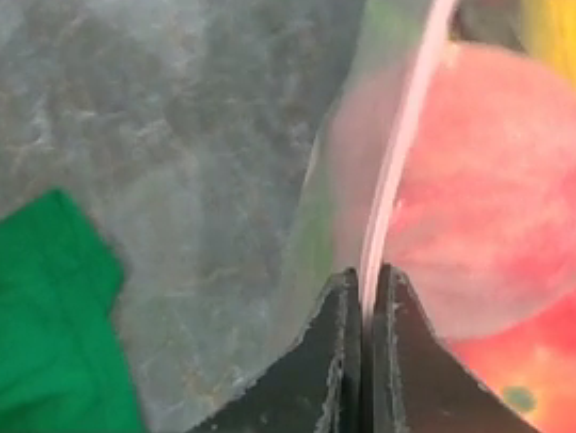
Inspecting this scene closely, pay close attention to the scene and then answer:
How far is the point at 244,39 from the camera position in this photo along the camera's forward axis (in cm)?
45.4

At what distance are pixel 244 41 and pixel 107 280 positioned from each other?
0.15 metres

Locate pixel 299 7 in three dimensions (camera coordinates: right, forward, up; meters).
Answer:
(0.007, 0.444, 0.111)

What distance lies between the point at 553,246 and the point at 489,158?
0.096 ft

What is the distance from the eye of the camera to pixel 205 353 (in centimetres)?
45.9

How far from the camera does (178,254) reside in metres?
0.47

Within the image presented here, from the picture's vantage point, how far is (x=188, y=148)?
1.520 feet

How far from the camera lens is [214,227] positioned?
0.46m

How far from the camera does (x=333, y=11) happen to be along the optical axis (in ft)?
1.44

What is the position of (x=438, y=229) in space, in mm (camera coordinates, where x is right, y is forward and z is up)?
(33, 180, -3)

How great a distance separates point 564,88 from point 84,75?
340 mm

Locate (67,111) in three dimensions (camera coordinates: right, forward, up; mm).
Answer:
(-124, 488, 60)

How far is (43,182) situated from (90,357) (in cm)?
10.4

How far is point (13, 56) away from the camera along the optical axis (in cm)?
49.9

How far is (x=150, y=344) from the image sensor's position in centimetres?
47.0

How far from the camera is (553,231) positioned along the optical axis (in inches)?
7.67

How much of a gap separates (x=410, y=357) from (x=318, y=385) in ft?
0.05

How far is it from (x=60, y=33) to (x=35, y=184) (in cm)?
8.8
